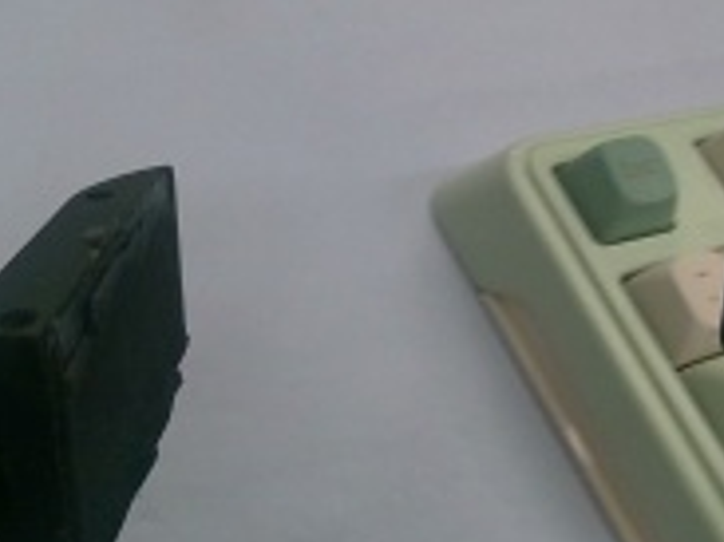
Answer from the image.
Query: how far between the spot at pixel (17,361) and the spot at pixel (591,326)
Answer in centimeters.
Result: Around 11.1 centimetres
Query: Depth ordering question: the spot at pixel (631,96) in front of the spot at pixel (536,460) relative to the camera? Answer yes or no.
Result: No
Query: Can you measure the spot at pixel (164,89) to the spot at pixel (658,96), in centimeters?
Result: Around 13.9 centimetres
